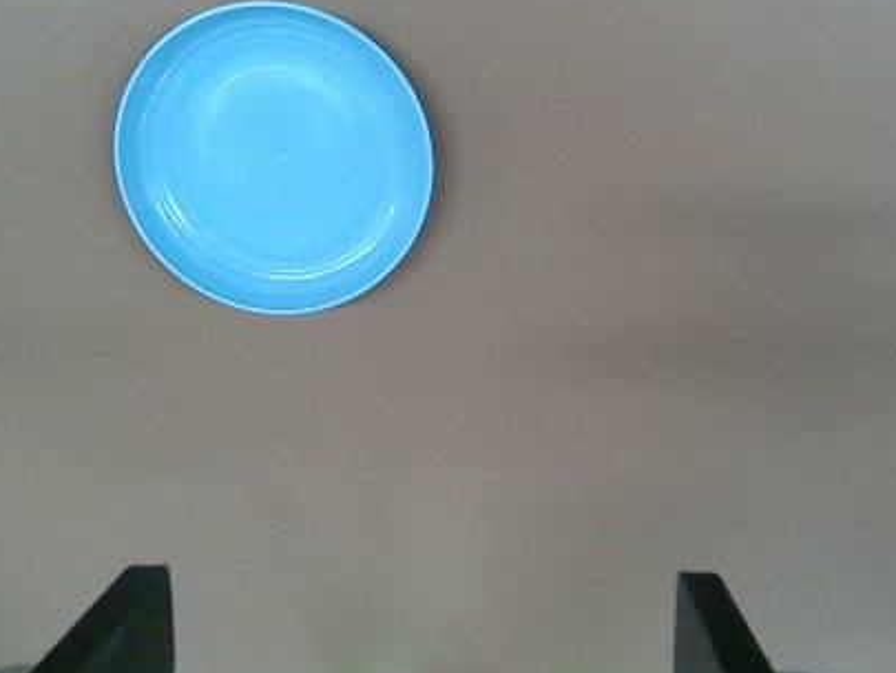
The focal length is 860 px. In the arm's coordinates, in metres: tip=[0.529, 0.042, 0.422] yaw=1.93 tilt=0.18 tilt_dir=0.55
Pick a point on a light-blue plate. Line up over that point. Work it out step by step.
Light-blue plate: pixel (273, 151)
Going straight down, the gripper lands at: (442, 183)
Offset right in the picture ≈ -0.108 m
Offset up in the picture ≈ 0.025 m
Picture right, in the arm's axes = (cos(yaw), sin(yaw)) = (cos(1.93), sin(1.93)) = (-0.352, 0.936)
Picture up, in the arm's axes = (-sin(yaw), cos(yaw)) = (-0.936, -0.352)
Move = offset right · picture right + offset up · picture up = -0.108 · (-0.352, 0.936) + 0.025 · (-0.936, -0.352) = (0.015, -0.110) m
New position = tip + move = (0.529, 0.042) + (0.015, -0.110) = (0.544, -0.068) m
Length of the move = √(0.015² + (-0.110)²) = 0.111 m
Lined up to begin with (within 0.02 m)? 0.111 ≥ 0.02, so no
